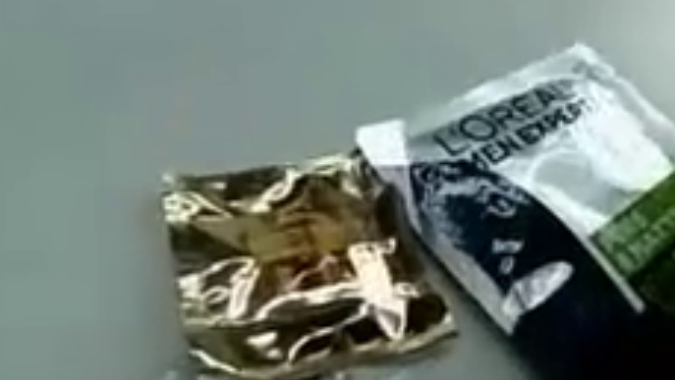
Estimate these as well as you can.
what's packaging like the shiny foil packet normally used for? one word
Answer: Storage
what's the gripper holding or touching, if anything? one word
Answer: Nothing
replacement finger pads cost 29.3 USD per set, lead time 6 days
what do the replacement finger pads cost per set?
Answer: They cost 29.3 USD per set.
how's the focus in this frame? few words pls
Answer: Blurry and low detail
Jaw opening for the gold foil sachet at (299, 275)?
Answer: About 2.3 inches, judging by the image.
